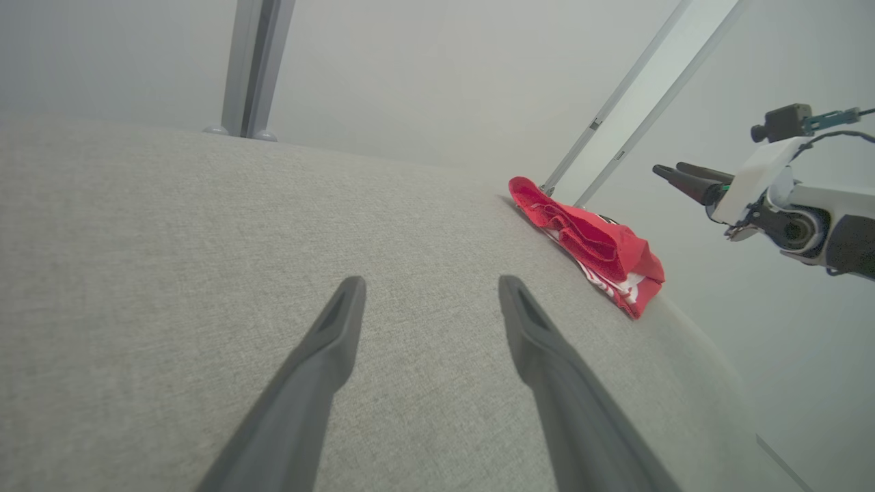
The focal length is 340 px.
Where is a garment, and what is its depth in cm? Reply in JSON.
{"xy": [621, 267], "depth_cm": 35.1}
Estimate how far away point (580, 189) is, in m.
1.129
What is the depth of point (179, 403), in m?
0.110
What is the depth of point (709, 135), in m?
0.885
